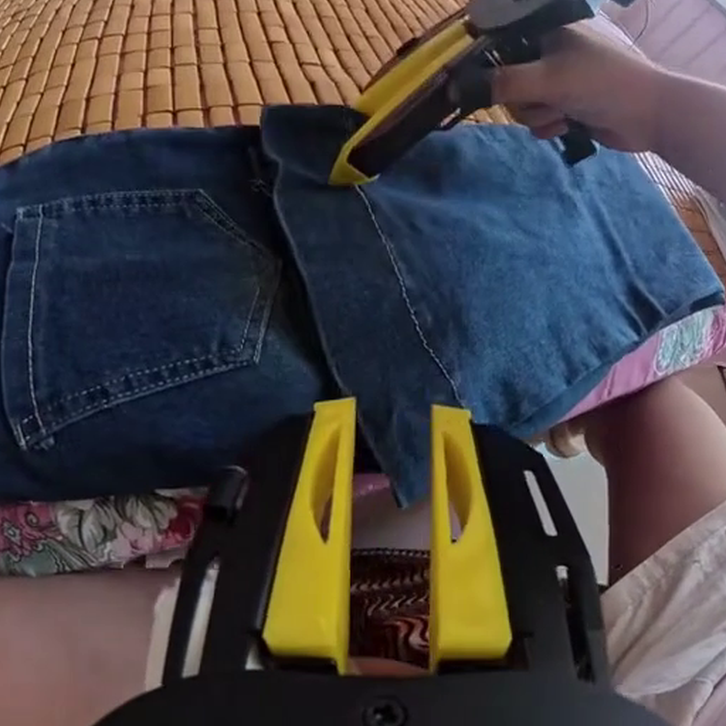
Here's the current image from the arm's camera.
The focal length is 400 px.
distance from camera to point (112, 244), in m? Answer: ~0.181 m
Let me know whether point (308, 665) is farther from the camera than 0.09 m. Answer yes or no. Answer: no
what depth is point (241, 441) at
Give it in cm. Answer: ~17.6 cm
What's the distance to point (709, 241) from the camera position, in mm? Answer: ~474 mm
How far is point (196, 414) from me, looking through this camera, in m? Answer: ~0.168 m
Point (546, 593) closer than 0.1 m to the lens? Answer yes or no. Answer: yes
